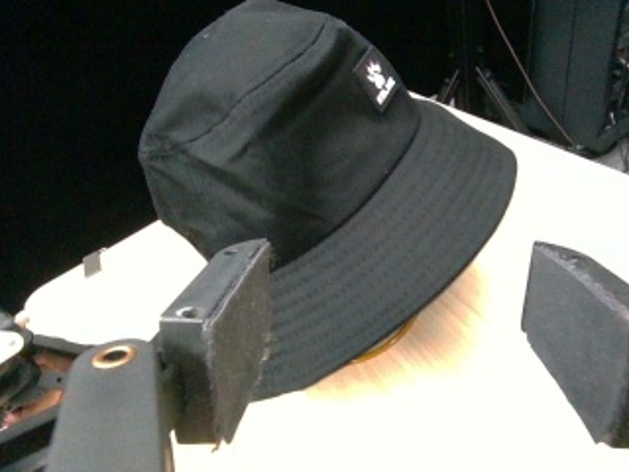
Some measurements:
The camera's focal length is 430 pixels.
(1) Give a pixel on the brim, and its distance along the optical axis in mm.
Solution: x=401, y=246, 229 millimeters
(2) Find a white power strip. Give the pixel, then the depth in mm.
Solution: There isn't a white power strip in this view.
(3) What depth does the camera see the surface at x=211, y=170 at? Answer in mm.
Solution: Around 230 millimeters.
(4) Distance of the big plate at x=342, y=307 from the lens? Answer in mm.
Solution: I'd need a view that shows the big plate, and this one doesn't.
